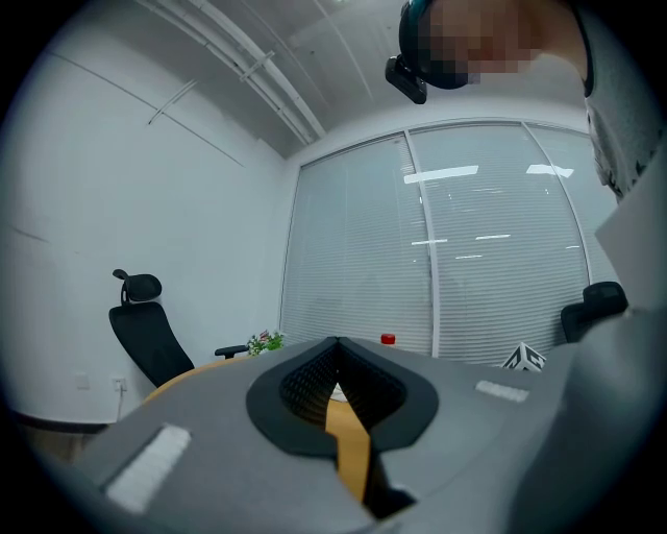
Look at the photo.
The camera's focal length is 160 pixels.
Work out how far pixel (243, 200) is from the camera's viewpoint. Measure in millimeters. It's roughly 1167 mm from the lens.
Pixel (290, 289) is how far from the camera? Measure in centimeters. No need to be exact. Estimated at 118 cm.
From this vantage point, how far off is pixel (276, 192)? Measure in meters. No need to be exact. The depth is 1.50 m.
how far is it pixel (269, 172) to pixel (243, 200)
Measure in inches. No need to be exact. Roughly 19 in in a straight line.
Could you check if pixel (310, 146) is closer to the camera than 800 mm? No
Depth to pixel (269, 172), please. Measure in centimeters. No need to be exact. Looks like 141 cm.
